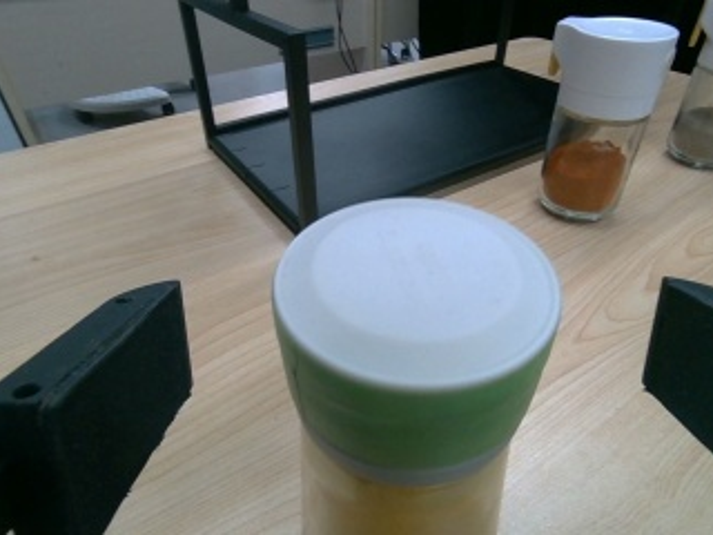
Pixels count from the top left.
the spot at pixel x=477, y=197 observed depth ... 406 millimetres
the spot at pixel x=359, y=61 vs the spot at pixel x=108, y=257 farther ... the spot at pixel x=359, y=61
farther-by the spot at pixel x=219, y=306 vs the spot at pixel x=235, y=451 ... 75 millimetres
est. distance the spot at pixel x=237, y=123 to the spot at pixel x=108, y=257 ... 206 millimetres
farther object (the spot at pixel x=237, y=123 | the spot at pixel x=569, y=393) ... the spot at pixel x=237, y=123
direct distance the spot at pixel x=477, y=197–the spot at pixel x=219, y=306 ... 229 millimetres
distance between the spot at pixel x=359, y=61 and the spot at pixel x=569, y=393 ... 1900 millimetres
